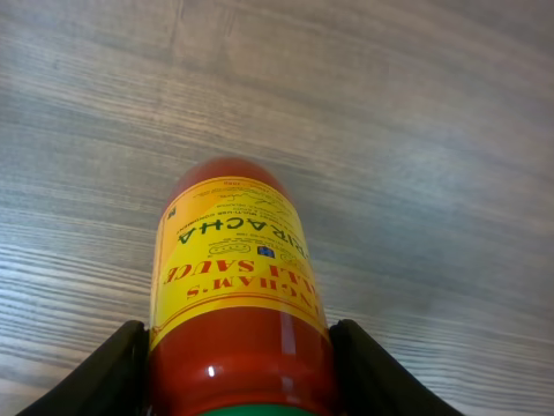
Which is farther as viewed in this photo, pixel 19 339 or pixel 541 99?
pixel 541 99

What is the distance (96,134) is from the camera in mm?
276

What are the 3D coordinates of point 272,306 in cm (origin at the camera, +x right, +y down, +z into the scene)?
(-0.1, 2.2, 8.5)

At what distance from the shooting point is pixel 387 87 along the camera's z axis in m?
0.322

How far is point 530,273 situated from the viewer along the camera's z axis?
425mm

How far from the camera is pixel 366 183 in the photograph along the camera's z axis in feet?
1.129

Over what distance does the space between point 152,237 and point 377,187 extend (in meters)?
0.204

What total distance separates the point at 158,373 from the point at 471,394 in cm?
50.5

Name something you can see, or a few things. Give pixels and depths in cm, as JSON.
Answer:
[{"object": "bottle", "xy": [236, 267], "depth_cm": 9.3}]

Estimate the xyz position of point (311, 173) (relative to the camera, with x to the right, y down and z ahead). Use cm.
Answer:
(2.8, -2.9, 32.8)

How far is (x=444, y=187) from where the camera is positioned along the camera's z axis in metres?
0.366

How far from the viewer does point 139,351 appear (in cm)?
7.5

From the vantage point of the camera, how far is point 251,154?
1.017ft

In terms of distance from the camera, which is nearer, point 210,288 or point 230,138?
point 210,288

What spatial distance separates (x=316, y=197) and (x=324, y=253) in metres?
0.057

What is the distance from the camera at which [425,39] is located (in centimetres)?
31.8

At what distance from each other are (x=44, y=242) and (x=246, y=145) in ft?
0.604

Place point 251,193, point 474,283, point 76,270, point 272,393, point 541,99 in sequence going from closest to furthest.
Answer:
point 272,393
point 251,193
point 76,270
point 541,99
point 474,283
